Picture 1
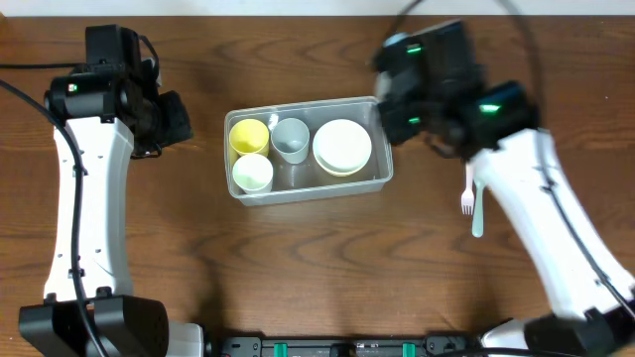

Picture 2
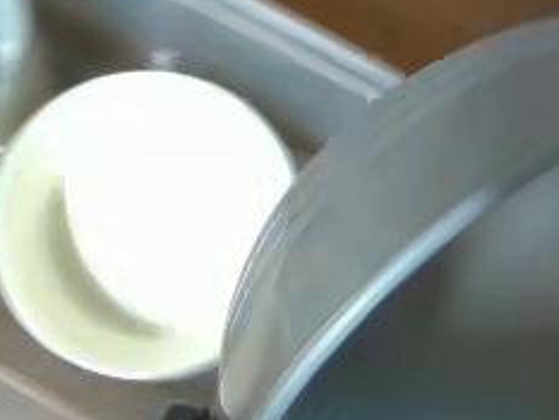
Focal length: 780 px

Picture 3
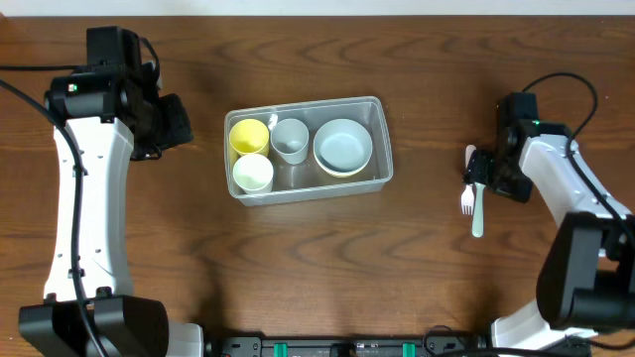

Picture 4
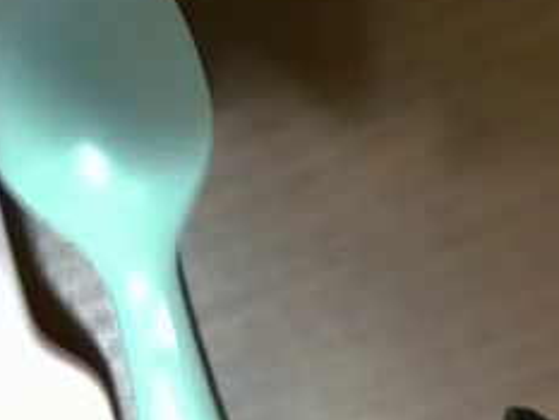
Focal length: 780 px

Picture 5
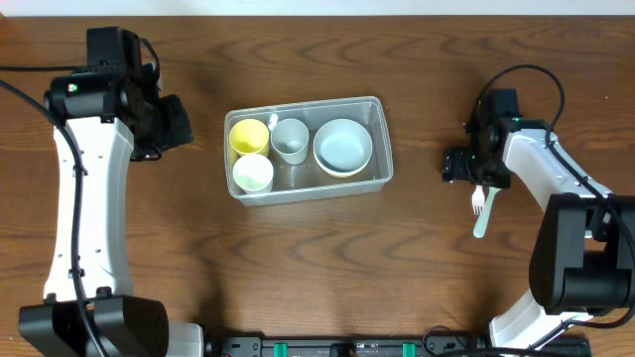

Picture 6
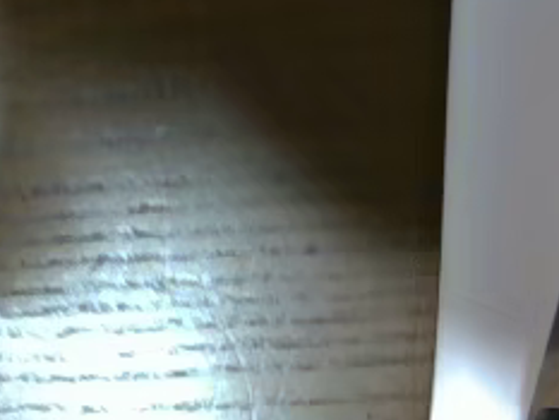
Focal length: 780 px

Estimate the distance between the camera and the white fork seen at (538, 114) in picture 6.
approximately 10.0 cm

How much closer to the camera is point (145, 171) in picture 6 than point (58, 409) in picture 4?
2.6 cm

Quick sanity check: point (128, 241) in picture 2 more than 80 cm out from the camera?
no

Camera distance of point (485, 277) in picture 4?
approximately 14.1 cm

